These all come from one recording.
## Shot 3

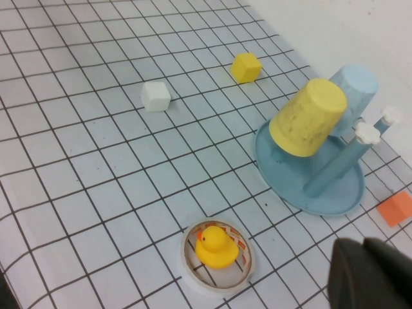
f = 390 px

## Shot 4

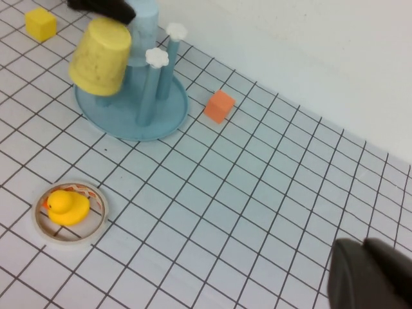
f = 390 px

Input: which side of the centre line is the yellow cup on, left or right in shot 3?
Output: Right
